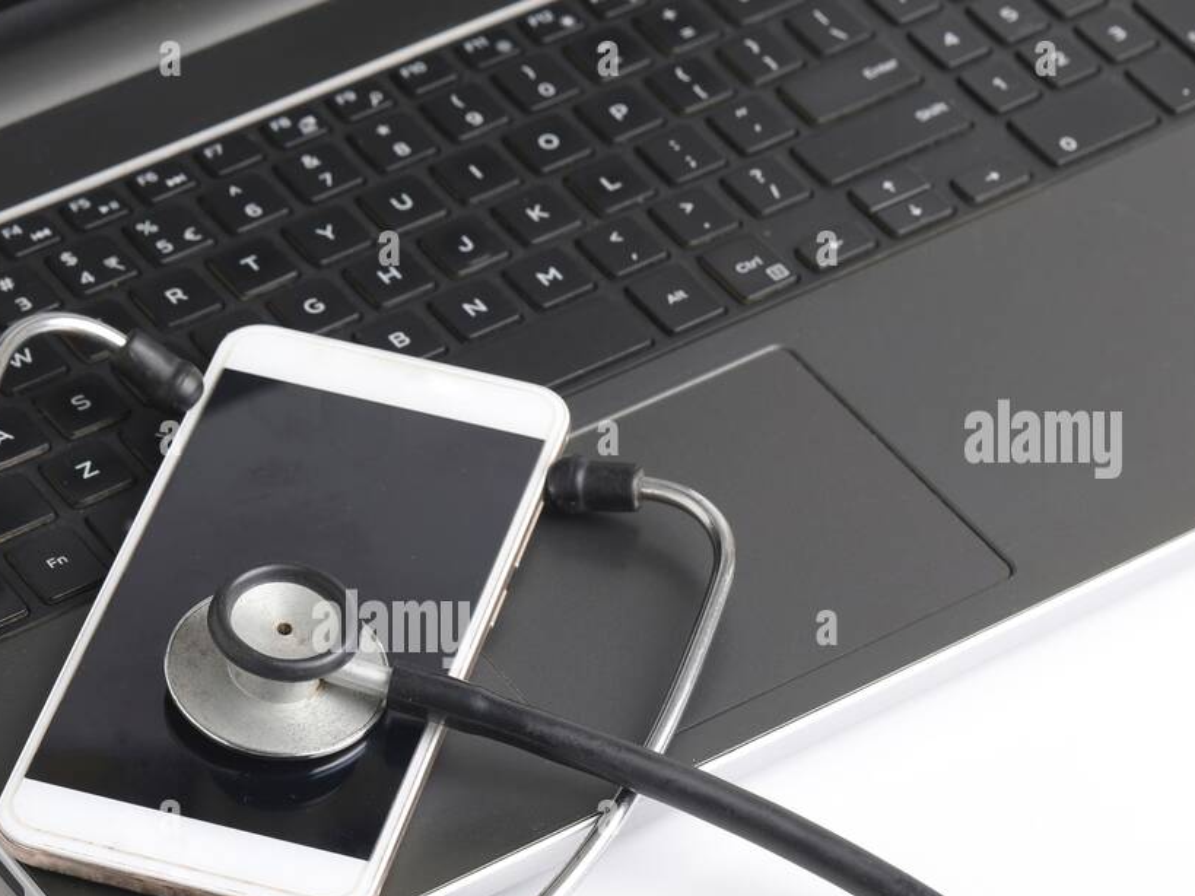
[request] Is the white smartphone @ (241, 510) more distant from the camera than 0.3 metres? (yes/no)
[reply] yes
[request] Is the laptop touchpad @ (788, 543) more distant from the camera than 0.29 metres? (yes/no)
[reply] yes
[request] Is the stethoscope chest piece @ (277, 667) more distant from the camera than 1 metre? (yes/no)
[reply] no
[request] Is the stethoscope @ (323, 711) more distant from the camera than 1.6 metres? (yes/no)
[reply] no
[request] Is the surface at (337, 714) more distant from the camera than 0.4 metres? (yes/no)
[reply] yes
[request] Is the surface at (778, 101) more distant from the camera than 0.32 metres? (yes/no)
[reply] yes
